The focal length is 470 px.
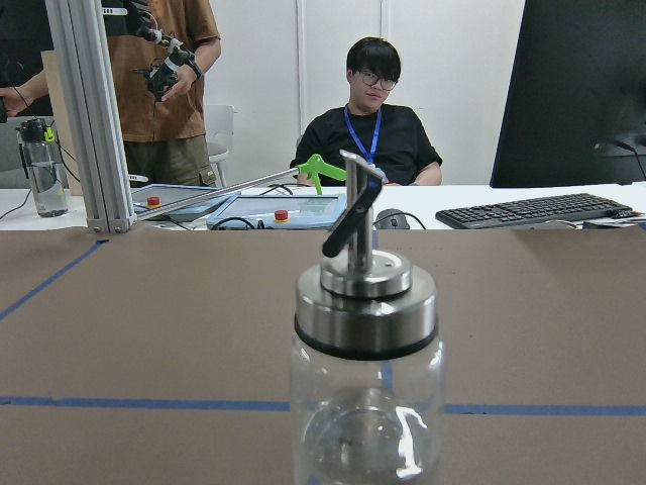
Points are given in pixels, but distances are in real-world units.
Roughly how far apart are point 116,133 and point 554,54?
66.2cm

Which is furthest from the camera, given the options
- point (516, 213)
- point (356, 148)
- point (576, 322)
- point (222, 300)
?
point (356, 148)

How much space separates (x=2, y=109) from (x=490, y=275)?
1.62 meters

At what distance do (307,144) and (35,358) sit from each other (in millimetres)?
1441

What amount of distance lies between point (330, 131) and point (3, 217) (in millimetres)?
1056

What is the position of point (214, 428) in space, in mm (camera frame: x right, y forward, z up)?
(-77, 329, -133)

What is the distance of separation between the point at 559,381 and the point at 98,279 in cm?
50.4

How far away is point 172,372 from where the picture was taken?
1.281ft

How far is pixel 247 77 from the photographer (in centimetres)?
246.8

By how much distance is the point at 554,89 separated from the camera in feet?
2.41

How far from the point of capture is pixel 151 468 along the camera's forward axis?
297mm

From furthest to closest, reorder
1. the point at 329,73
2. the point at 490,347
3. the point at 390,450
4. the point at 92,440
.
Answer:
1. the point at 329,73
2. the point at 490,347
3. the point at 92,440
4. the point at 390,450

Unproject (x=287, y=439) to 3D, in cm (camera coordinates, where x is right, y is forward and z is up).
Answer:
(-2.5, 31.9, -13.5)

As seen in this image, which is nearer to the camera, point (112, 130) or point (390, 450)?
point (390, 450)

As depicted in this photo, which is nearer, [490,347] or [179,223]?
[490,347]

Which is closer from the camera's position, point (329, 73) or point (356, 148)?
point (356, 148)

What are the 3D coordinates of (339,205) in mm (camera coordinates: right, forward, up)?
(36, 1098, 83)

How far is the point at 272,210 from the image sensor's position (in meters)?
1.08

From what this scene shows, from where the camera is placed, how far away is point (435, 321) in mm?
169

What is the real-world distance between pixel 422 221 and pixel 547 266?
0.49 meters

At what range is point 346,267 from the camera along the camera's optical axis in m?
0.17

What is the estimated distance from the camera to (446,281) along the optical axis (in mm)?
546

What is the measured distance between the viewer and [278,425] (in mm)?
330
